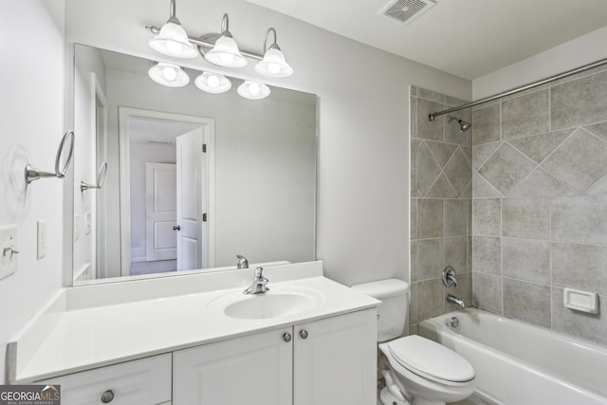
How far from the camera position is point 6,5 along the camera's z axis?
70cm

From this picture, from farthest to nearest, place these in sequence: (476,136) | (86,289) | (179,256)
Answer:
(476,136) > (179,256) > (86,289)

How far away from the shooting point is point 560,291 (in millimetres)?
1926

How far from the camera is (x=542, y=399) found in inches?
55.3

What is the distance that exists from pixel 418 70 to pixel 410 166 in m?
0.74

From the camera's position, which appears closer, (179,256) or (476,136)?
(179,256)

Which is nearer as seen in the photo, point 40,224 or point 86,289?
point 40,224

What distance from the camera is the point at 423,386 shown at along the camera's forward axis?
1377 mm

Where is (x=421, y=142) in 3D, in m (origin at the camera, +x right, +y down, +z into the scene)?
(0.89, -0.45, 2.12)

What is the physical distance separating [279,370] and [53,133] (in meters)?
1.20

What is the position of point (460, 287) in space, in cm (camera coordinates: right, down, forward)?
(130, 71, 234)

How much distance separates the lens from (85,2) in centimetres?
116

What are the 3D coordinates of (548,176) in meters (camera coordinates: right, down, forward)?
(1.72, -0.18, 1.98)

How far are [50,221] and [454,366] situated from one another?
1.88 m

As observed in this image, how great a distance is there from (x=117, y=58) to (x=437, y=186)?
216cm

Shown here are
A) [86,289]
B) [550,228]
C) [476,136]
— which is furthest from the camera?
[476,136]

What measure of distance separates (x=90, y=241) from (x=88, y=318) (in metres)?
0.34

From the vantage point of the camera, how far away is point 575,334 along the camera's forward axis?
6.08 feet

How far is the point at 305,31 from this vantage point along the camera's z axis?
166cm

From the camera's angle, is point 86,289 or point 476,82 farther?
point 476,82

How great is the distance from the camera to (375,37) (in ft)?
5.96

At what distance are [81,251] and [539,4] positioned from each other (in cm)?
257

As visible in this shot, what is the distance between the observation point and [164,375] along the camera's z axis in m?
0.85
